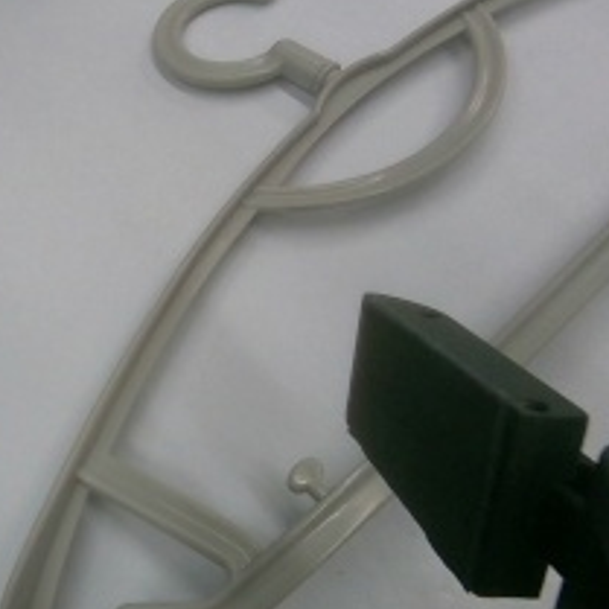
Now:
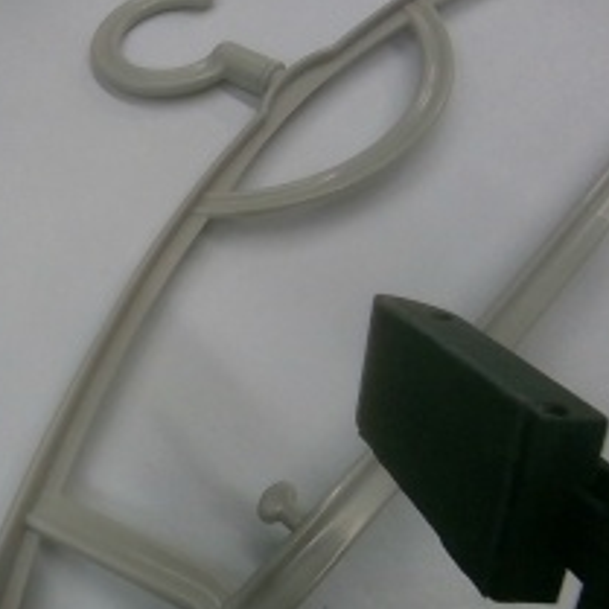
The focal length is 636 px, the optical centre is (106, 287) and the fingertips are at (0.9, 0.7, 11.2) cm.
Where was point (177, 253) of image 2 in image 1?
[226, 242]
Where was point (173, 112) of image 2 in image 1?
[229, 104]
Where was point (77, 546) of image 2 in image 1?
[122, 500]
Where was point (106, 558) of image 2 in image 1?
[148, 512]
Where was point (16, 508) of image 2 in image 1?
[68, 464]
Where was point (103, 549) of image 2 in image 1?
[146, 504]
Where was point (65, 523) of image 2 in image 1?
[112, 479]
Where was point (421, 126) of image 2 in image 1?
[468, 135]
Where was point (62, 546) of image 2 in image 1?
[108, 500]
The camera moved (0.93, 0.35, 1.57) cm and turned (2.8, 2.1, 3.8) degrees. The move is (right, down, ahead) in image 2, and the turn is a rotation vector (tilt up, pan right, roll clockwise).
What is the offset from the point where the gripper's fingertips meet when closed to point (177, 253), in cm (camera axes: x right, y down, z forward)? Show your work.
Match in image 1: (226, 242)
Lens distortion: small
Without the rotation = (226, 242) rotated by (-2.8, -2.1, -3.8) degrees = (200, 266)
Parallax in x = 200 - 177 = 23 px
Pixels from centre = 200 - 106 = 94 px
Depth = (focal length * move right - pixels from centre * move ahead) / parallax = (636 * 0.93 - 94 * 1.57) / 23 = (591.48 - 147.58) / 23 = 443.9 / 23 = 19.3 cm
Right of the camera = (x - centre x) * depth / focal length = (177 - 106) * 19.3 / 636 = 2.2 cm
Down from the camera = (y - centre y) * depth / focal length = (253 - 287) * 19.3 / 636 = -1.0 cm
From the fingertips = (right, down, depth) - fingertips = (2.2, -1.0, 19.3) - (0.9, 0.7, 11.2) = (1.3, -1.7, 8.1) cm
Between the fingers? no
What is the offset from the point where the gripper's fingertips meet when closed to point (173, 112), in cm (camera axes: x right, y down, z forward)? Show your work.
Match in image 1: (229, 104)
Lens distortion: small
Without the rotation = (229, 104) rotated by (-2.8, -2.1, -3.8) degrees = (192, 131)
Parallax in x = 192 - 173 = 19 px
Pixels from centre = 192 - 106 = 86 px
Depth = (focal length * move right - pixels from centre * move ahead) / parallax = (636 * 0.93 - 86 * 1.57) / 19 = (591.48 - 135.02) / 19 = 456.46 / 19 = 24.0 cm
Right of the camera = (x - centre x) * depth / focal length = (173 - 106) * 24.0 / 636 = 2.5 cm
Down from the camera = (y - centre y) * depth / focal length = (112 - 287) * 24.0 / 636 = -6.6 cm
From the fingertips = (right, down, depth) - fingertips = (2.5, -6.6, 24.0) - (0.9, 0.7, 11.2) = (1.6, -7.3, 12.8) cm
Between the fingers? no
